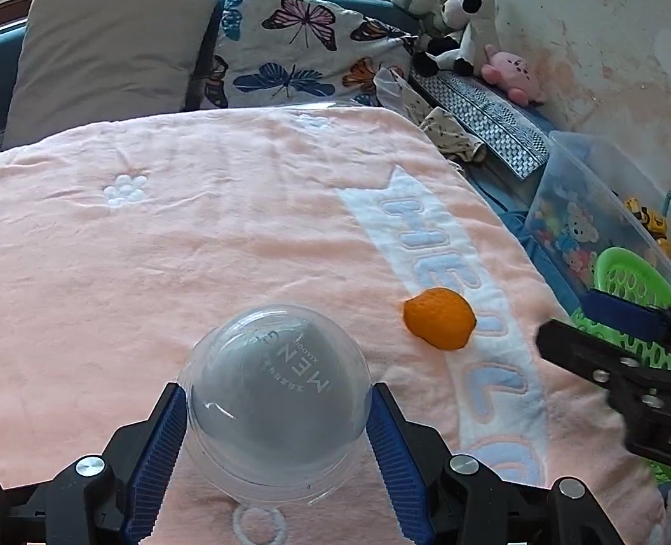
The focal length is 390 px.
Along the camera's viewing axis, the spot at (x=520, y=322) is 27 cm out.
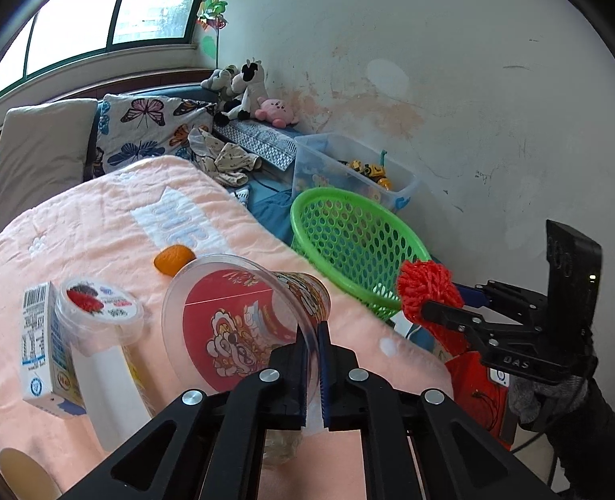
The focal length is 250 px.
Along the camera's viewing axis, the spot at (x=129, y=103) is 70 cm out.
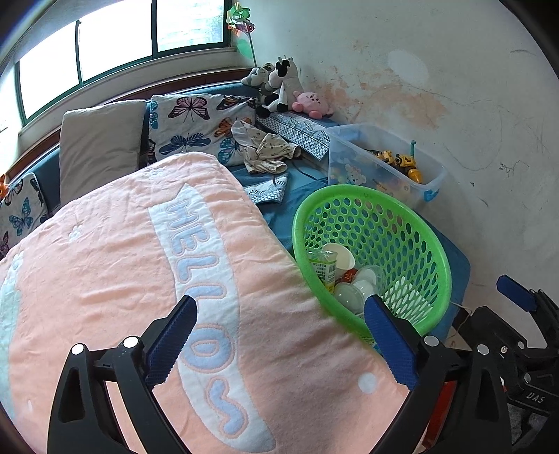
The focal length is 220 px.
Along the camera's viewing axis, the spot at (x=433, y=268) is 29 cm out.
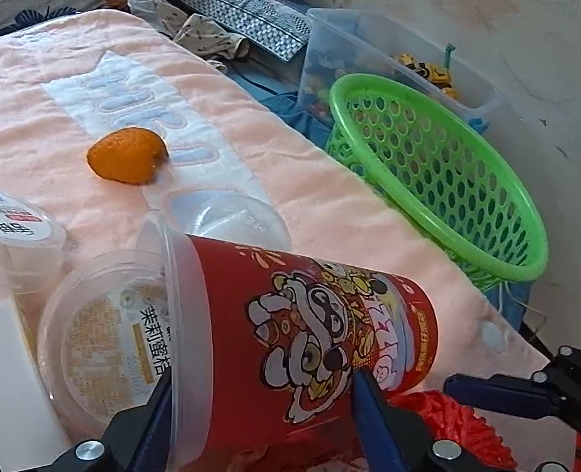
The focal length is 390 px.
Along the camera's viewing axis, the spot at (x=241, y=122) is 28 cm out.
